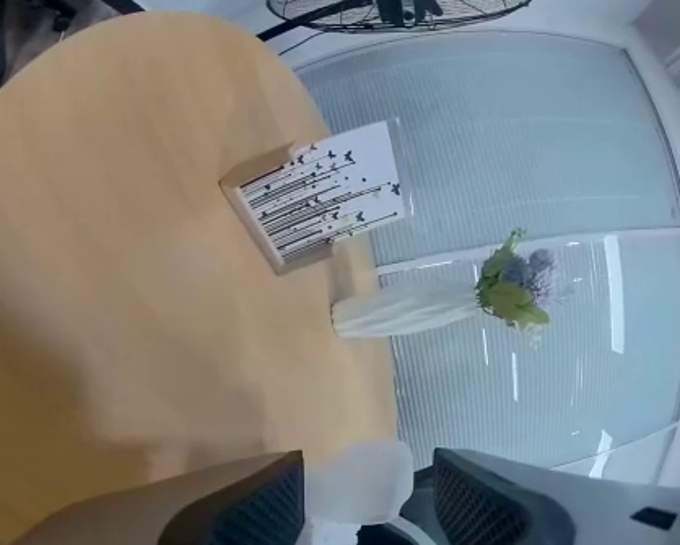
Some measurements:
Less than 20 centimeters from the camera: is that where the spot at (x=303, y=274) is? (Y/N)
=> N
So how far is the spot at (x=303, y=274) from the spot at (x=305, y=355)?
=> 10.0 centimeters
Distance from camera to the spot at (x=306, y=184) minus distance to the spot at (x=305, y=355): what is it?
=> -5.0 centimeters
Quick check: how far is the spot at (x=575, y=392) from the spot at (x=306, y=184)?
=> 128.7 centimeters
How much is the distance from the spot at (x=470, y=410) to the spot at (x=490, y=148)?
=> 111.1 centimeters
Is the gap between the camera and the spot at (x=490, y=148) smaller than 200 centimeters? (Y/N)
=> Y
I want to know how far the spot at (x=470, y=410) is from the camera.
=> 82.5 centimeters
